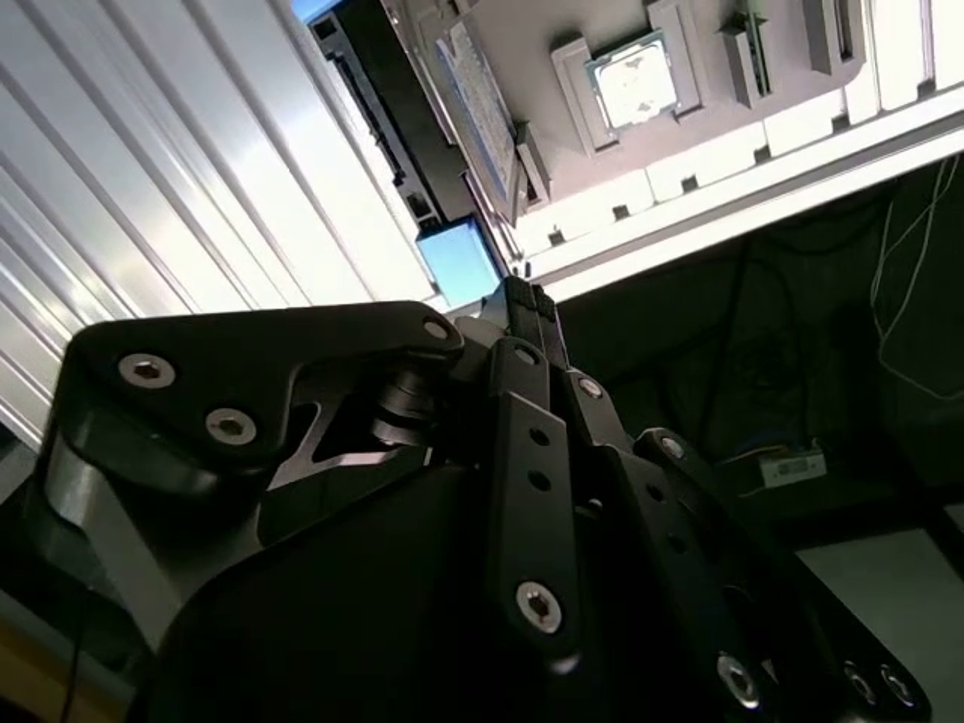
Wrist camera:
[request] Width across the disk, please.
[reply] 2.1 centimeters
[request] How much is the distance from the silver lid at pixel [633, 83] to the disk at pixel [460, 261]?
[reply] 16.1 centimeters
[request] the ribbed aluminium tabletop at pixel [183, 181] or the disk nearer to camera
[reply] the disk
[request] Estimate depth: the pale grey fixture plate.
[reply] 32.3 centimeters
